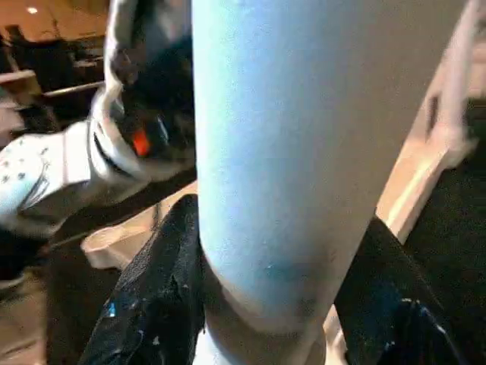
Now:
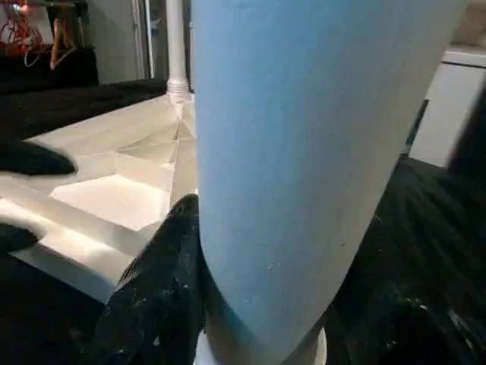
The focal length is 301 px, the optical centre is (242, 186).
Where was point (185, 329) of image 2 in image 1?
on the gripper
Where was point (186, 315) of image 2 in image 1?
on the gripper
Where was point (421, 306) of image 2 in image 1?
on the gripper
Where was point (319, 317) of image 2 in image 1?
on the gripper
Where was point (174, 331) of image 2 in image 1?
on the gripper
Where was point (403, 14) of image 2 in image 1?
out of view
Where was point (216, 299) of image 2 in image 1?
on the gripper
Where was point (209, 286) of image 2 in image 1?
on the gripper
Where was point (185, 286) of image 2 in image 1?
on the gripper
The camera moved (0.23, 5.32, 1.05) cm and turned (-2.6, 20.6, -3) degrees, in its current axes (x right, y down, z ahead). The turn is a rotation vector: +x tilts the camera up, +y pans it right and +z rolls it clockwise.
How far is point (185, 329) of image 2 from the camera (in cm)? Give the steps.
Same point in image 1: it moves with the camera, so can't triangulate
Depth: about 6.5 cm
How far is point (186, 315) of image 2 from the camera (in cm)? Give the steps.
Same point in image 1: it moves with the camera, so can't triangulate
Depth: about 6.5 cm
